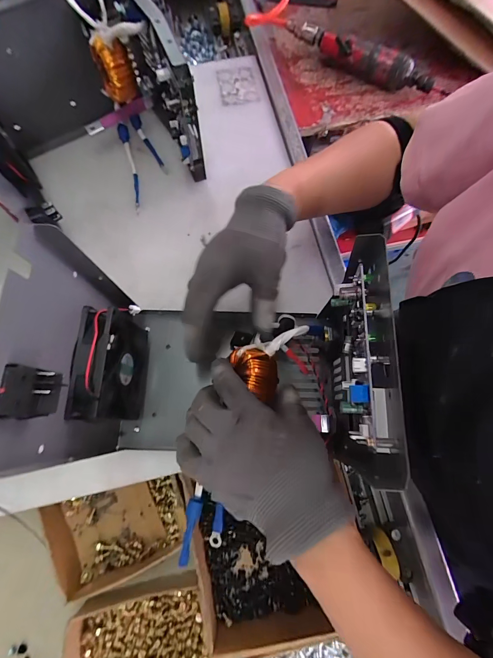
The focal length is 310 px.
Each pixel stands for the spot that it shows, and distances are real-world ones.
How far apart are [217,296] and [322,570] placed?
0.686ft

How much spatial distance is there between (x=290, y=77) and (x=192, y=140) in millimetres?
240

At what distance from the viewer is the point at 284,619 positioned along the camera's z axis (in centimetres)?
34.7

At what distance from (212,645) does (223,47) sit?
2.888 ft

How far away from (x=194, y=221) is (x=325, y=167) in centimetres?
18.9

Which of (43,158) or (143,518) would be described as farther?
(43,158)

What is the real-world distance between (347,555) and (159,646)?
0.976 ft

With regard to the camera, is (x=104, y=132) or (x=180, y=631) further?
(x=104, y=132)

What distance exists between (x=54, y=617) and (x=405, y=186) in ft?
2.04

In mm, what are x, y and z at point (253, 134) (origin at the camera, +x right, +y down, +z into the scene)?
(11, -300, 486)

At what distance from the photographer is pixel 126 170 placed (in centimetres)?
43.3

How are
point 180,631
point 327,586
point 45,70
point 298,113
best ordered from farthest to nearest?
point 298,113, point 45,70, point 180,631, point 327,586

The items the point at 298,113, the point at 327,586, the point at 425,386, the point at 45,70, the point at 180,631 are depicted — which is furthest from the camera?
the point at 298,113

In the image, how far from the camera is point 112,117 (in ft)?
1.42

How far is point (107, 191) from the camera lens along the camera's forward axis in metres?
0.42

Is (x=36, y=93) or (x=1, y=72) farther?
(x=36, y=93)

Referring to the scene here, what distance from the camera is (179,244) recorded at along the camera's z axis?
411 mm

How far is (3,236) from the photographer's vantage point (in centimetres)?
40.0

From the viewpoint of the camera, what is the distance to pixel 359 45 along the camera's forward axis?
0.48 meters

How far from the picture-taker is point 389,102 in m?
0.50

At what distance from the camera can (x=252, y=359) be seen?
0.28m

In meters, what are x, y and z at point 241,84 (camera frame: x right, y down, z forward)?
(-0.008, -0.386, 0.497)

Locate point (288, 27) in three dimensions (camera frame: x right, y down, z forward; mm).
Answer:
(67, -488, 510)
